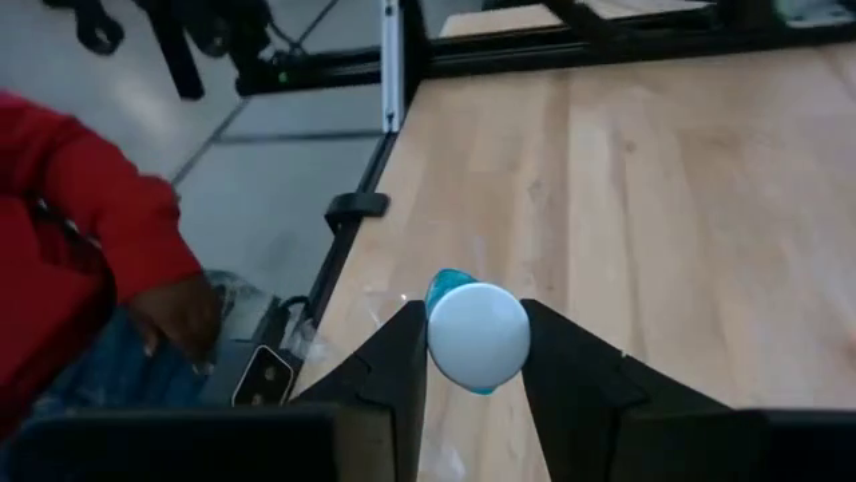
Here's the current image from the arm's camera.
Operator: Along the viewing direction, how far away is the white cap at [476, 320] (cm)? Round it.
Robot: 9 cm
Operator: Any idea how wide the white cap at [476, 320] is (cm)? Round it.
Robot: 2 cm
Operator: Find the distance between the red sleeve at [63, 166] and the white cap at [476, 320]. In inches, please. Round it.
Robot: 19 in
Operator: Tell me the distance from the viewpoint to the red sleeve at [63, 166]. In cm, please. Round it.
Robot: 41 cm
